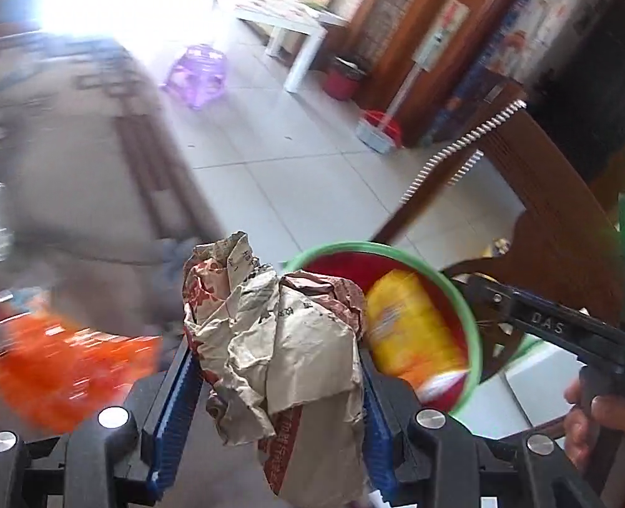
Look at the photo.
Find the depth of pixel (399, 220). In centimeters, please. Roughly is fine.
Around 54 centimeters
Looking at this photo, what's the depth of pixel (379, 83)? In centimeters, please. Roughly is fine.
Around 219 centimeters
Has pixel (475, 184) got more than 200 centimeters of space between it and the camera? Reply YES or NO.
YES
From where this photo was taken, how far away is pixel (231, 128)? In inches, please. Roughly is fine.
Around 66 inches
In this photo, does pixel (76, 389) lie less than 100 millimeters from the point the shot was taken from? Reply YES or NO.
NO
